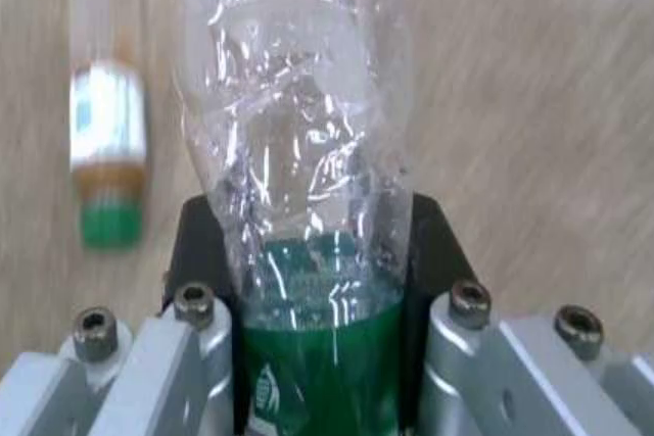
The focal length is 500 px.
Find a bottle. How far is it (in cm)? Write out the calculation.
Pixel: (108, 134)
Endpoints: (69, 97), (143, 97)
Apparent size = 143 - 69 = 74 px
Actual size ≈ 5.1 cm
Depth = focal length · actual size / apparent size = 500 · 5.1 / 74 = 34.5 cm
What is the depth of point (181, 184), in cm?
37.7
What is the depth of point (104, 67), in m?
0.348
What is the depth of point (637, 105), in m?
0.340
